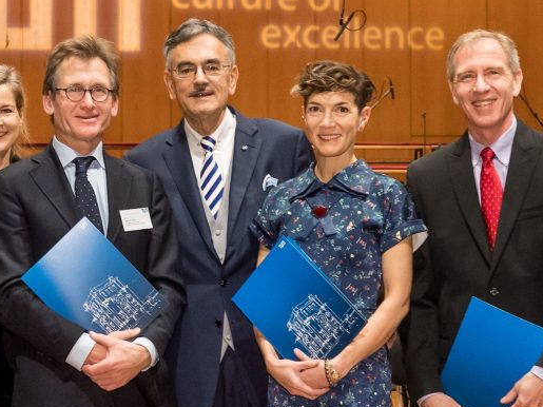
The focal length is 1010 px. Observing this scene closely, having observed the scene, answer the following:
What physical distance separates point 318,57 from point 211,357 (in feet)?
26.8

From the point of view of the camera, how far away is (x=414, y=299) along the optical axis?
8.73 feet

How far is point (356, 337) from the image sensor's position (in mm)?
2520

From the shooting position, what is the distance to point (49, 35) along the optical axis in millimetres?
9919

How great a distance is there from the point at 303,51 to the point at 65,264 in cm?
818

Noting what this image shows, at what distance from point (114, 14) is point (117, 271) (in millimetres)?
7920

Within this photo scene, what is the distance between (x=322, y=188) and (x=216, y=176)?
390 millimetres

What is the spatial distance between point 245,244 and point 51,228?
55cm

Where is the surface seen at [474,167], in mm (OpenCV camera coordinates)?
(536, -95, 2680)

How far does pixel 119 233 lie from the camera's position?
8.64ft

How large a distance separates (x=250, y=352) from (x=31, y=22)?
7.79 m

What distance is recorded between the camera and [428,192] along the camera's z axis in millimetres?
2671

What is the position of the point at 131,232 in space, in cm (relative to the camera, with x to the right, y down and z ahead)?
(-37, 8, 264)

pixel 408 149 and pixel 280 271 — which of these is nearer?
pixel 280 271

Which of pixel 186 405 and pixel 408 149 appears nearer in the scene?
pixel 186 405

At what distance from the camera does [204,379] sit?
2730 millimetres

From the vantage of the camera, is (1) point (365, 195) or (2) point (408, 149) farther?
(2) point (408, 149)

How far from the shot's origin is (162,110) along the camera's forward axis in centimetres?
1023

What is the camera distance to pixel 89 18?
32.8ft

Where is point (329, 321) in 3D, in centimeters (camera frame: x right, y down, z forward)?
(15, 29, 252)

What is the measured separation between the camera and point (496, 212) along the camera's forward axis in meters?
2.62
